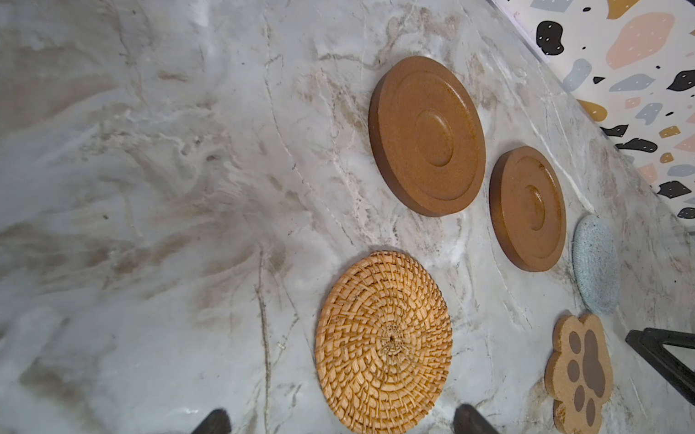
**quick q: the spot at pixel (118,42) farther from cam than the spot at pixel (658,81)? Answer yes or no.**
No

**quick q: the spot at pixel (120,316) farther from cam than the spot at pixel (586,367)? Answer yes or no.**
No

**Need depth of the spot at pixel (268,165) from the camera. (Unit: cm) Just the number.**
17.0

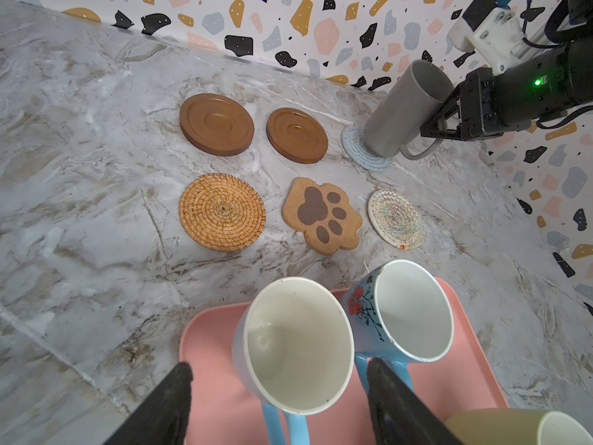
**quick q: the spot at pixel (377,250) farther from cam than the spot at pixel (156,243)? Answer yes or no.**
Yes

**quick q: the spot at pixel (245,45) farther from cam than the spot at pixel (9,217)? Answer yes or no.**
Yes

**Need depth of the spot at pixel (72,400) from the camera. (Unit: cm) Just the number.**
18.2

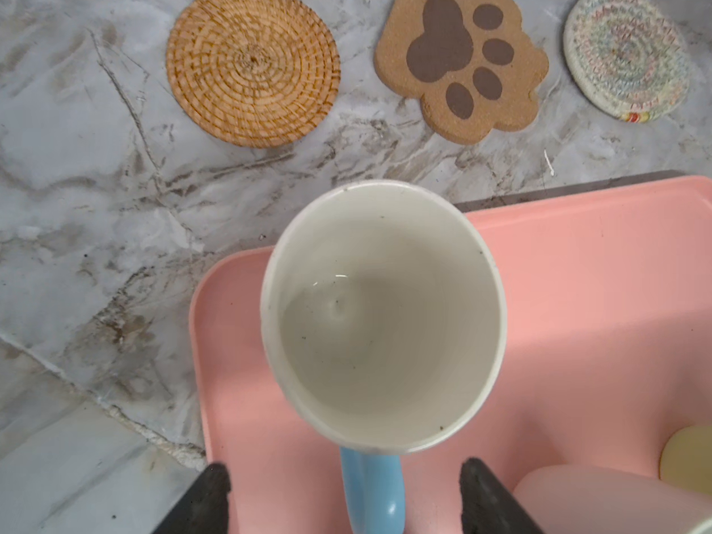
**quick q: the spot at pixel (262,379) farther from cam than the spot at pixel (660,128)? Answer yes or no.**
No

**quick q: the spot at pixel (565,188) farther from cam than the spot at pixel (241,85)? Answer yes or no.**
Yes

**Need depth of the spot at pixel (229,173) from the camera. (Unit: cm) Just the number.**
22.7

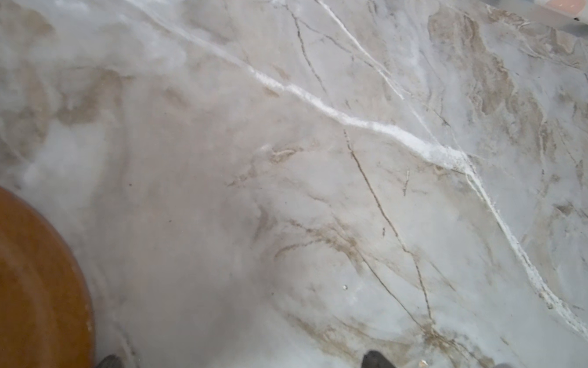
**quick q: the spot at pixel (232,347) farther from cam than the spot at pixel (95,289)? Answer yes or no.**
Yes

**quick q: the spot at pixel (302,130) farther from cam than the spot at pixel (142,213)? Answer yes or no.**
Yes

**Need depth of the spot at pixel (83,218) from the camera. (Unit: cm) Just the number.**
8.7

